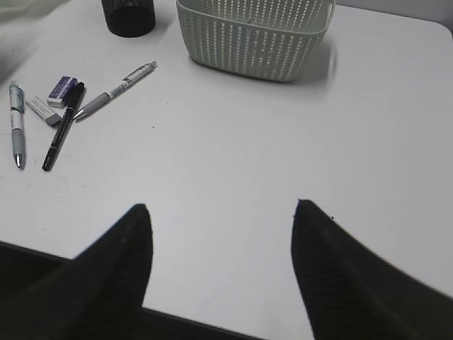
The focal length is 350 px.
[request] The distance from the gripper fingertips to the basket at column 255, row 36 is what?
[reply] Looks like 14.1 inches.
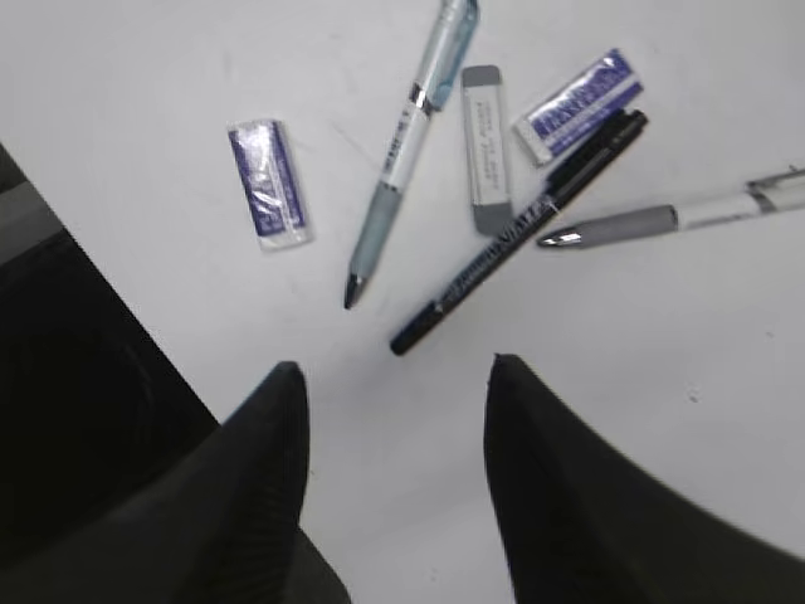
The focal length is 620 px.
[request] The distance from the gripper fingertips to the silver pen at column 679, row 218 is what?
[reply] Looks like 6.9 inches.
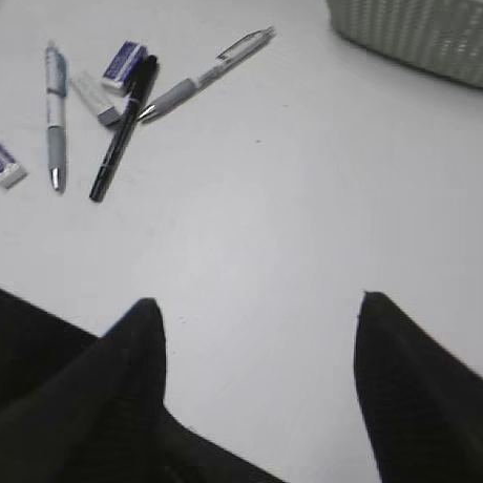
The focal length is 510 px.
[request] The distance from the gripper fingertips to the basket at column 455, row 38 is what?
[reply] Looks like 13.1 inches.
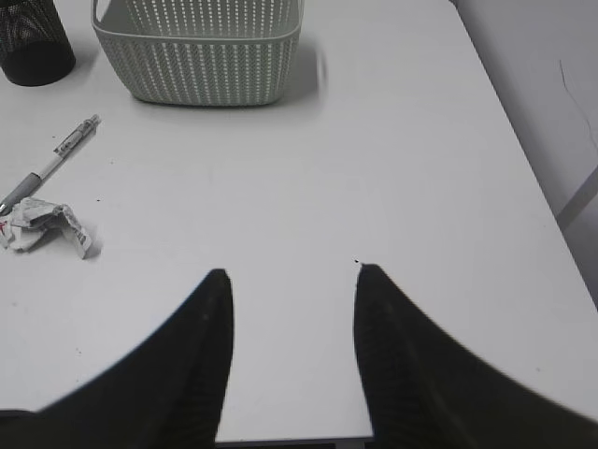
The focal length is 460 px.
[request] The distance from the gripper fingertips to the waste paper at column 42, row 225 is what?
[reply] Looks like 13.0 inches.
